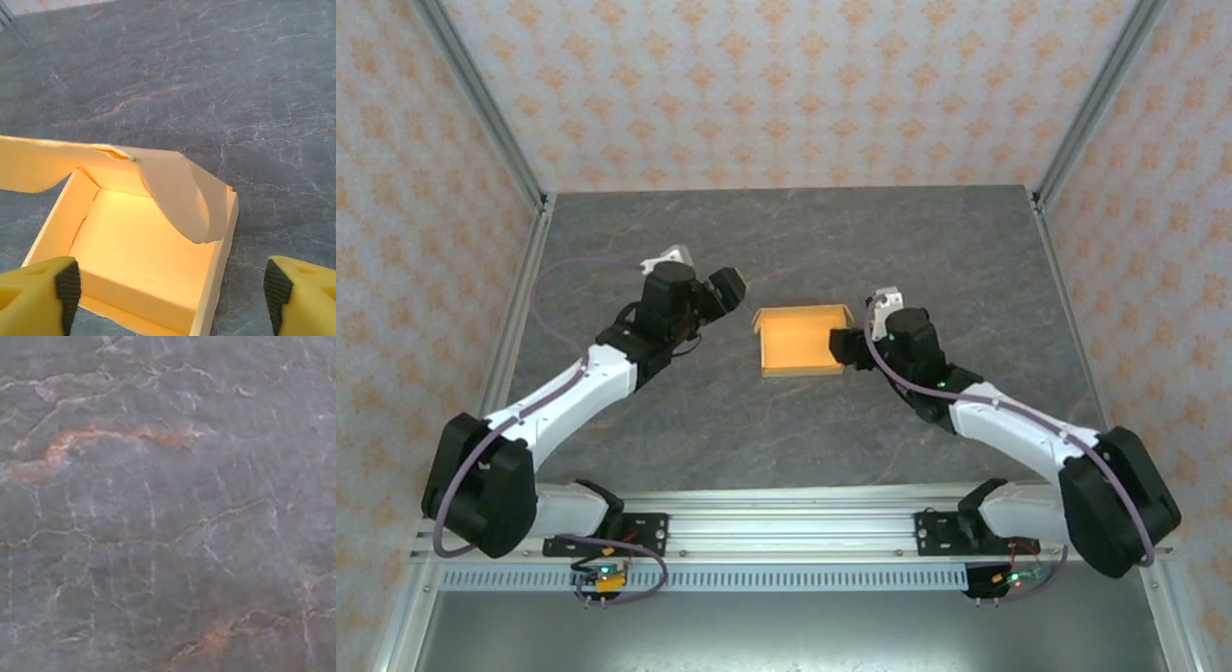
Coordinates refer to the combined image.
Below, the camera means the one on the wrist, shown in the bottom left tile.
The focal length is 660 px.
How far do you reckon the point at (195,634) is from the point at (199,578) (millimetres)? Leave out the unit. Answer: 26
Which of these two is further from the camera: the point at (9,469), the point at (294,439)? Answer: point at (294,439)
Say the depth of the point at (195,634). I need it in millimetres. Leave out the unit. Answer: 308
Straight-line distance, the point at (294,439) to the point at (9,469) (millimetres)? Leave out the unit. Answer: 178
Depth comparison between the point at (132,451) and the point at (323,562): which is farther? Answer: point at (323,562)
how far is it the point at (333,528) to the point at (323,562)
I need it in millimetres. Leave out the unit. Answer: 25
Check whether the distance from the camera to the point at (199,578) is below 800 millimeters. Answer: Yep.
